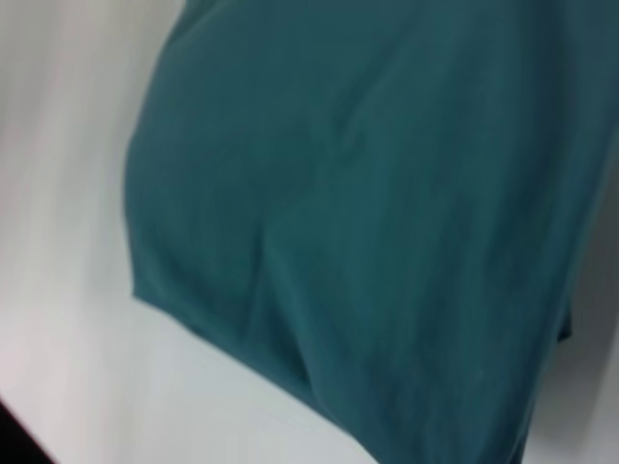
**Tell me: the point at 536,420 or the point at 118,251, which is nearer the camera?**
point at 536,420

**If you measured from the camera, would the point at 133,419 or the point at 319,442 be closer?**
point at 319,442

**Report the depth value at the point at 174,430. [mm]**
377

